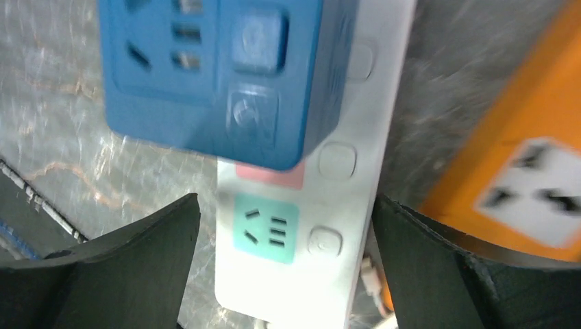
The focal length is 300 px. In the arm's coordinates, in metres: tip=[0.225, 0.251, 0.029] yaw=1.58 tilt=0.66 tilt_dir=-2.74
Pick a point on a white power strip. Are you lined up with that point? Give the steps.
White power strip: at (295, 214)
Going straight down, the gripper lands at: (285, 198)
Gap right in the picture ≈ 0.008 m
Gap up in the picture ≈ -0.004 m
Picture right, in the arm's axes = (cos(yaw), sin(yaw)) = (cos(1.58), sin(1.58)) = (-0.009, 1.000)
Picture up, in the arm's axes = (-sin(yaw), cos(yaw)) = (-1.000, -0.009)
Move = gap right · picture right + gap up · picture up = 0.008 · (-0.009, 1.000) + (-0.004) · (-1.000, -0.009) = (0.004, 0.008) m
New position = tip + move = (0.225, 0.251) + (0.004, 0.008) = (0.229, 0.259) m
Length of the move = √(0.004² + 0.008²) = 0.009 m
Lined up (within 0.02 m)? 0.009 < 0.02, so yes
